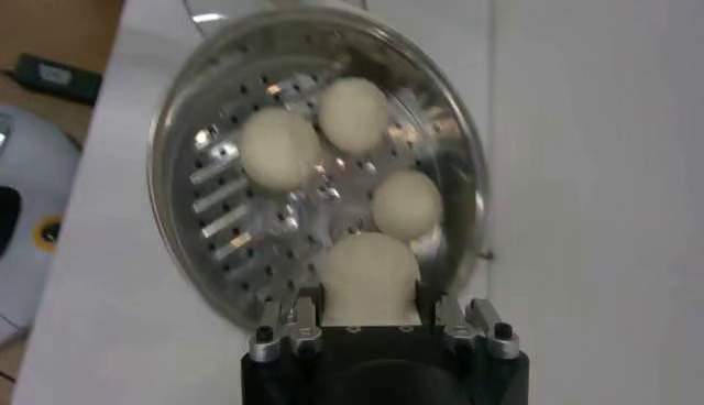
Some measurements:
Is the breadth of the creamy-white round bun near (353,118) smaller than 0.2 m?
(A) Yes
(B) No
(A)
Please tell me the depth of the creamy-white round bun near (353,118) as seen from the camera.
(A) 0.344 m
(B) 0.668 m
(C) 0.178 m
(A)
